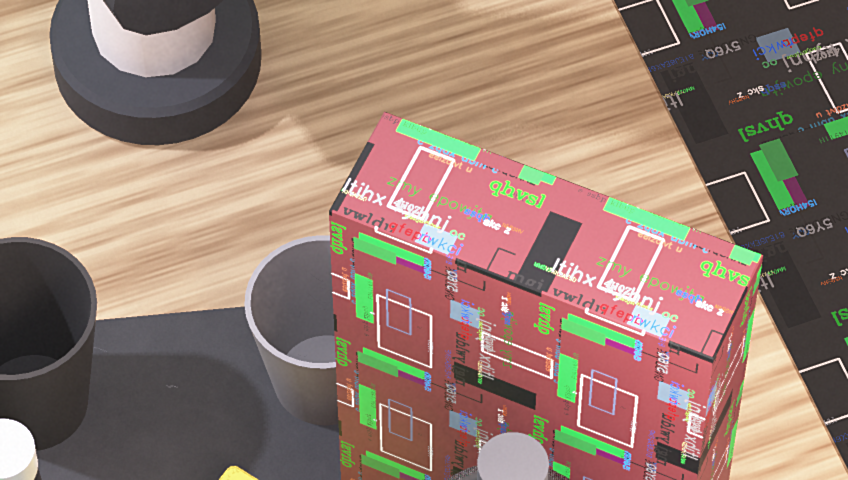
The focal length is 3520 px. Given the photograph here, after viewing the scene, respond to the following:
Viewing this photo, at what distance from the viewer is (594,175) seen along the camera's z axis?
1927mm

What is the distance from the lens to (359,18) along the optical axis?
1.983m

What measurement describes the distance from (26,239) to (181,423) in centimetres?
13.3

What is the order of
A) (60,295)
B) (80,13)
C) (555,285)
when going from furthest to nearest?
(80,13)
(60,295)
(555,285)

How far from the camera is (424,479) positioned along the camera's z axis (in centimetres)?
172.5

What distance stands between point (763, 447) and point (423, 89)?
0.288m

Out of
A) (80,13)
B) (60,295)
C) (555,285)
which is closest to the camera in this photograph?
(555,285)

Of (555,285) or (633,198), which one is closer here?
(555,285)

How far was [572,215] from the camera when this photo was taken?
1.551m

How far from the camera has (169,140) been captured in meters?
1.931

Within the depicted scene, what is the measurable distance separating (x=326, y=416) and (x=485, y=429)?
0.630 ft

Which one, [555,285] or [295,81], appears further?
[295,81]

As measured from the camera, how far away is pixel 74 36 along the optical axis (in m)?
1.934

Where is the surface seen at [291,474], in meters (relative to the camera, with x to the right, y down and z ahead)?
(-0.069, 0.122, 1.827)

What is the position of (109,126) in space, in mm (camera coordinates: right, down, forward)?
(-172, -62, 1927)

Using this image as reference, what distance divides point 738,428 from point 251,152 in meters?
0.312

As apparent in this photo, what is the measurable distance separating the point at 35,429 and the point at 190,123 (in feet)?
0.689

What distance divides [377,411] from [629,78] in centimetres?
35.0

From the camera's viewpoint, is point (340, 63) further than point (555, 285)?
Yes

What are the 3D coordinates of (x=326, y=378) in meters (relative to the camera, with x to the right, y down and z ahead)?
(-0.049, 0.070, 1.780)

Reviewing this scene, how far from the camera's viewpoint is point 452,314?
1.580 m

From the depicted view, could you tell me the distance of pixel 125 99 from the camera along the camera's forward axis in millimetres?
1912

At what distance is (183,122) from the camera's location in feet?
6.297
